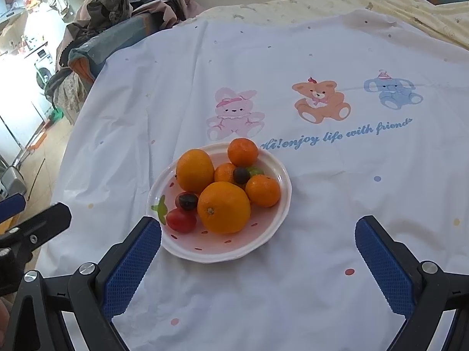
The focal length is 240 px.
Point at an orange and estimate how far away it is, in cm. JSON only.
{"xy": [223, 208], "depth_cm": 25.5}
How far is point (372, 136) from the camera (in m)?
0.347
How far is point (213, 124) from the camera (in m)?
0.442
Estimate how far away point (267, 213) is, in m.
0.288
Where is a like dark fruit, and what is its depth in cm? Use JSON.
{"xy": [240, 173], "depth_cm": 30.1}
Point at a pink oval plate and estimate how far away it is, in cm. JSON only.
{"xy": [202, 246], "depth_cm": 26.5}
